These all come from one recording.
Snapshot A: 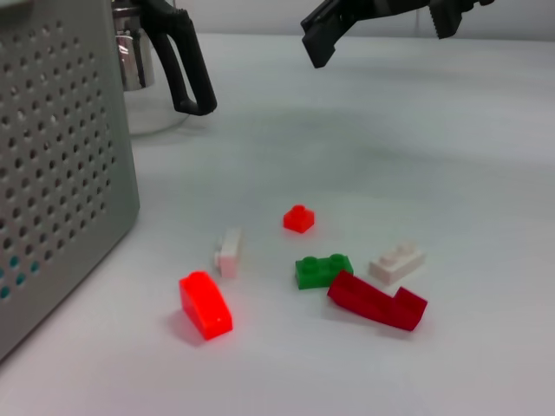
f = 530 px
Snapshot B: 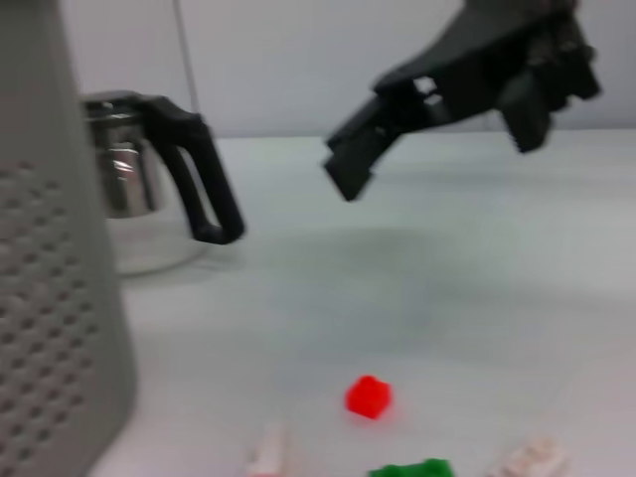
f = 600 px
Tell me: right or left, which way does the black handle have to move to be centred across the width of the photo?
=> Right
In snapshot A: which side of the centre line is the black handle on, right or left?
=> Left
